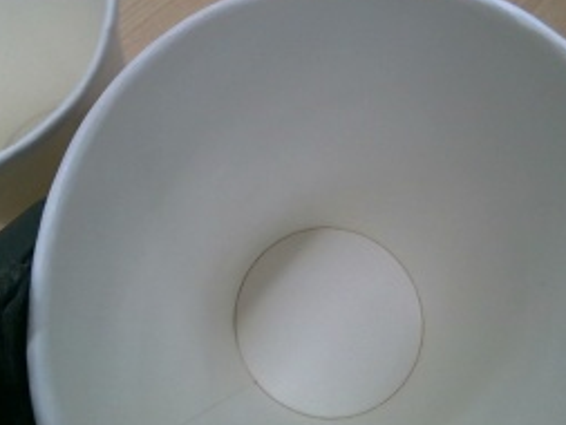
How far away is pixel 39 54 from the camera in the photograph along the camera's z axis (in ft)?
0.502

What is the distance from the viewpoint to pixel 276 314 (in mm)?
151

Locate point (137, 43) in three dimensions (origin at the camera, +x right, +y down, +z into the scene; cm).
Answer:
(-6.0, -7.0, 19.7)

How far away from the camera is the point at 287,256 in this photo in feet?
0.520

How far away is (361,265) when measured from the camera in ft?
0.507

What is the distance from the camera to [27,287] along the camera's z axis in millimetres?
67

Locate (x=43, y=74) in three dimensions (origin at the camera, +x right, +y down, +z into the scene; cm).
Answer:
(-8.2, -4.7, 16.3)

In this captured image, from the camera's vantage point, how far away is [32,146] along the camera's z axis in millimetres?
86

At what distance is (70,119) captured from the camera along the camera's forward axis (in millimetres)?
82

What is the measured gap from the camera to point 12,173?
0.089 metres

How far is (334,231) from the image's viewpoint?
160 millimetres
